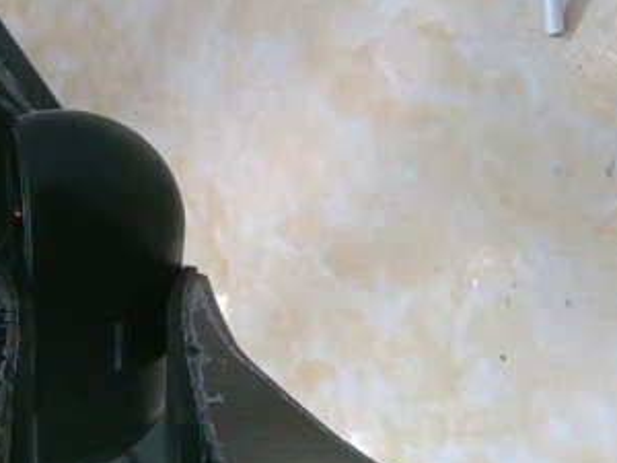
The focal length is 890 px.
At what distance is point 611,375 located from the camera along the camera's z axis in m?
0.311

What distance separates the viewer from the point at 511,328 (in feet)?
1.102

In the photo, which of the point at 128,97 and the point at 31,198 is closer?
the point at 31,198

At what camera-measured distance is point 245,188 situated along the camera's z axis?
0.434 meters

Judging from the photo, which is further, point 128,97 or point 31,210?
point 128,97

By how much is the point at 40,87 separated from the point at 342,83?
0.275 m

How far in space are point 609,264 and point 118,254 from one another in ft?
0.724

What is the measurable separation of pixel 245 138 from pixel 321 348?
10.8cm

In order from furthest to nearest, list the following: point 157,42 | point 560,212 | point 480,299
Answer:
point 157,42, point 480,299, point 560,212

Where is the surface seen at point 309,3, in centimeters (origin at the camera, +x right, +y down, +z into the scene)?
(-0.1, -10.3, 40.3)

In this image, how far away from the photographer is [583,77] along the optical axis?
31.6 centimetres

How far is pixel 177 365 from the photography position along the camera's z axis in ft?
0.343

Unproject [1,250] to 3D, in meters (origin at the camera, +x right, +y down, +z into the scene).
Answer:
(-0.048, 0.003, 0.135)

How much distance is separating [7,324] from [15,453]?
0.132 ft

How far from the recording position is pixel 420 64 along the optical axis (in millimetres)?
362

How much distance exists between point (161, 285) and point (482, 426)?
9.24 inches

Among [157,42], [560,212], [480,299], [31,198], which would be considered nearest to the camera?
[31,198]

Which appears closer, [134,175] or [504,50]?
[134,175]

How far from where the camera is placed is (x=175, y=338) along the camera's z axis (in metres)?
0.113

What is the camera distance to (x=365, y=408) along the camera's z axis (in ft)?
1.251

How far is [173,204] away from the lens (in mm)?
134

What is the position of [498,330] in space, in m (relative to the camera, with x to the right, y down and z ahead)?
(0.065, 0.035, 0.339)

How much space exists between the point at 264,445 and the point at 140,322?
0.184 feet
